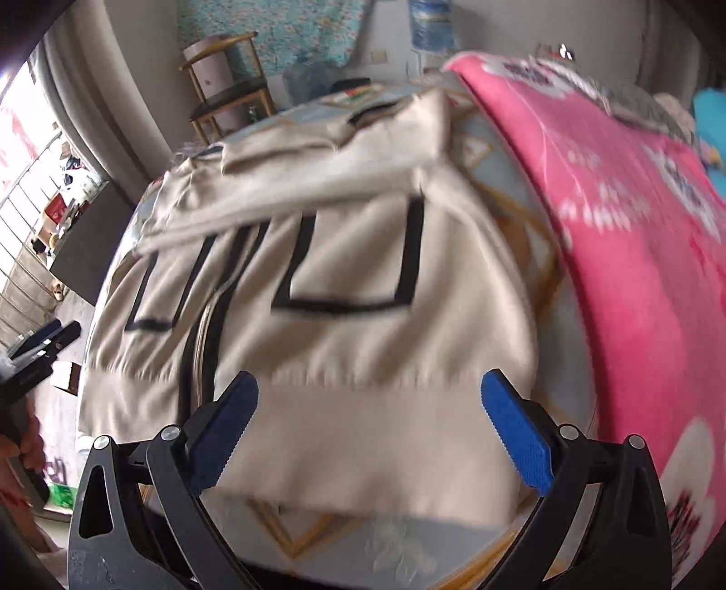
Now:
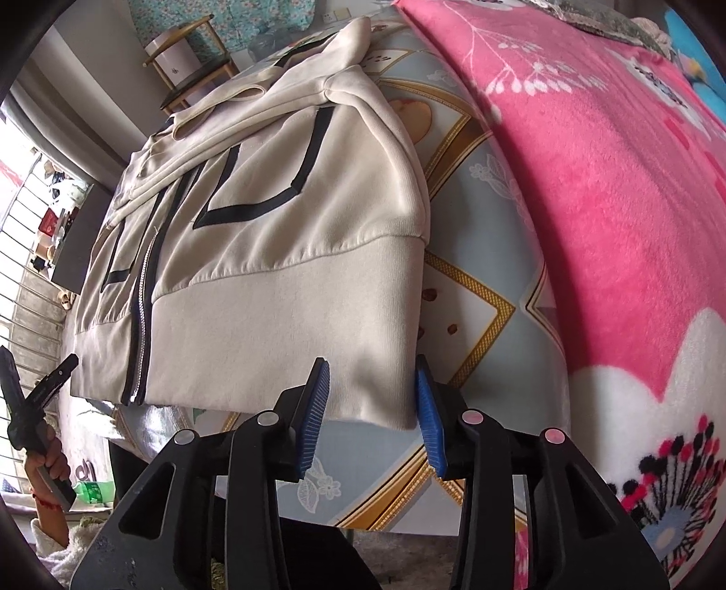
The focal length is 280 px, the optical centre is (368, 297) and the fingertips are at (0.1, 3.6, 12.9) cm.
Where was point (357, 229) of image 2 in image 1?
[475, 368]
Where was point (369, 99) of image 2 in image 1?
[480, 215]
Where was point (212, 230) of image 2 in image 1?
[298, 320]
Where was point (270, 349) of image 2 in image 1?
[376, 465]
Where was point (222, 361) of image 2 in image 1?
[323, 465]
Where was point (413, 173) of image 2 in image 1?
[528, 320]
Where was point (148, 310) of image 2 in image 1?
[208, 391]
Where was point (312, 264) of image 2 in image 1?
[427, 394]
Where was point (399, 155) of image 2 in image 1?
[517, 296]
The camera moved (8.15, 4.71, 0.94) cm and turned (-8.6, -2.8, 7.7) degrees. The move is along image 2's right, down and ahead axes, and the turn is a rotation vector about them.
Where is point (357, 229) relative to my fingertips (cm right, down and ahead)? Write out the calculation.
Match in image 1: (475, 368)
Lens distortion: small
With the camera's turn undone = (475, 368) rotated by (8.6, 2.8, -7.7) degrees = (494, 310)
Parallax in x = 494 - 357 = 137 px
Pixels from centre = 494 - 368 = 126 px
Depth = (focal length * move right - pixels from centre * move ahead) / parallax = (280 * 8.15 - 126 * 0.94) / 137 = (2282 - 118.44) / 137 = 2163.56 / 137 = 15.8 cm
Right of the camera = (x - centre x) * depth / focal length = (357 - 368) * 15.8 / 280 = -0.6 cm
Down from the camera = (y - centre y) * depth / focal length = (229 - 297) * 15.8 / 280 = -3.8 cm
Offset = (right, down, depth) - fingertips = (-0.6, -3.8, 15.8) - (0.1, 3.6, 12.9) = (-0.7, -7.4, 2.9) cm
Would closing now pinch that exact spot? no
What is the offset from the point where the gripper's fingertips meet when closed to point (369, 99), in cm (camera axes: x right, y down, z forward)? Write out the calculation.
Match in image 1: (480, 215)
Lens distortion: too large to triangulate
Depth by eye ~ 17.6 cm
Right of the camera ~ 0.1 cm
Down from the camera ~ -15.3 cm
Offset = (right, down, depth) - fingertips = (0.1, -15.3, 17.6) - (0.1, 3.6, 12.9) = (0.0, -18.9, 4.7) cm
Would closing now pinch that exact spot? no
